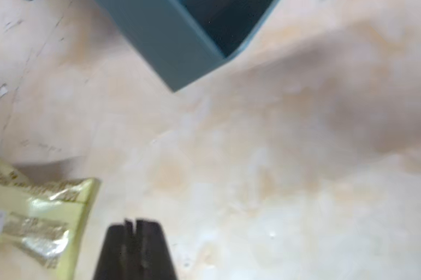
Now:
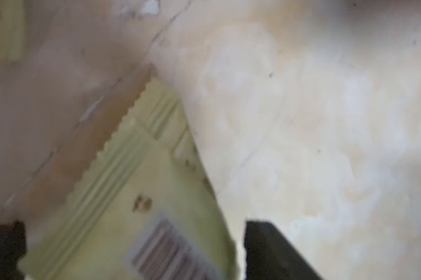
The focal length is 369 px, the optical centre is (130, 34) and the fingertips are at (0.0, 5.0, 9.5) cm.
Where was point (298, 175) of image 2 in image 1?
[137, 116]
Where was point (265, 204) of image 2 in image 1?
[123, 141]
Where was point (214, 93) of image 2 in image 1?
[57, 106]
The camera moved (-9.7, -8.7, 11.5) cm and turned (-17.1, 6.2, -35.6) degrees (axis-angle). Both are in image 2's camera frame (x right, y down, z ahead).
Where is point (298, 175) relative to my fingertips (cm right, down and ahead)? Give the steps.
Match in image 1: (137, 116)
Lens distortion: small
Corrected for the turn = (137, 116) rotated by (17.1, -6.2, 35.6) degrees = (84, -12)
Parallax in x = 84 − 298 = -214 px
Pixels from centre = 84 − 130 = -46 px
Depth = (focal length × move right − pixels from centre × move ahead) / parallax = (369 × (-9.7) − (-46) × 11.5) / (-214) = (-3579.3 − (-529)) / (-214) = -3050.3 / (-214) = 14.3 cm
Right of the camera ≈ 6.5 cm
Down from the camera ≈ 5.1 cm
Offset = (right, down, depth) − fingertips = (6.5, 5.1, 14.3) − (0.0, 5.0, 9.5) = (6.5, 0.1, 4.8) cm
Would the fingertips close on that exact spot? no
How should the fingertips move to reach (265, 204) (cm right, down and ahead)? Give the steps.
Match in image 1: (123, 141)
Lens distortion: small
Corrected for the turn = (123, 141) rotated by (17.1, -6.2, 35.6) degrees = (59, 0)
Parallax in x = 59 − 265 = -206 px
Pixels from centre = 59 − 130 = -71 px
Depth = (focal length × move right − pixels from centre × move ahead) / parallax = (369 × (-9.7) − (-71) × 11.5) / (-206) = (-3579.3 − (-816.5)) / (-206) = -2762.8 / (-206) = 13.4 cm
Right of the camera ≈ 4.9 cm
Down from the camera ≈ 5.8 cm
Offset = (right, down, depth) − fingertips = (4.9, 5.8, 13.4) − (0.0, 5.0, 9.5) = (4.9, 0.8, 3.9) cm
Would the fingertips close on that exact spot? no
